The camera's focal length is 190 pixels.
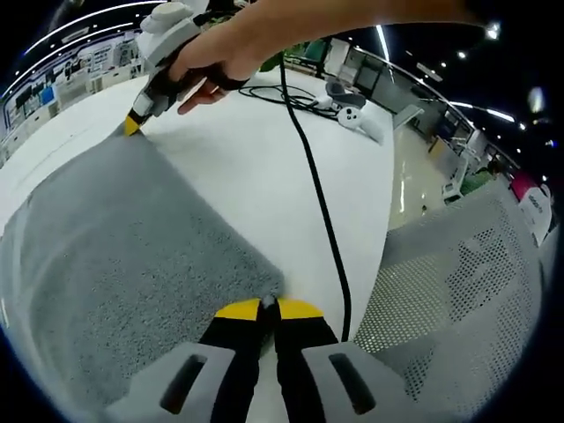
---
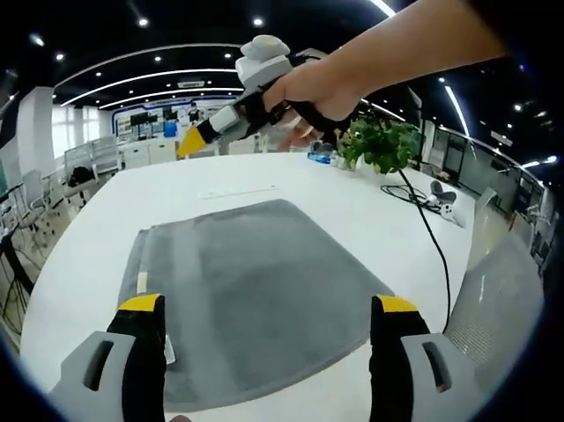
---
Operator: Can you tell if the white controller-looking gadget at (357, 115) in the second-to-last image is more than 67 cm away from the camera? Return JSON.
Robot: {"answer": false}
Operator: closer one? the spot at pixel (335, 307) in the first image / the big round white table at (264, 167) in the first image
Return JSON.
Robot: {"answer": "spot at pixel (335, 307) in the first image"}
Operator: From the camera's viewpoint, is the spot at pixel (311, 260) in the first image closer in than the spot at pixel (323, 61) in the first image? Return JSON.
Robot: {"answer": true}
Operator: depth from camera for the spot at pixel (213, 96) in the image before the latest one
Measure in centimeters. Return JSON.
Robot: {"answer_cm": 20.4}
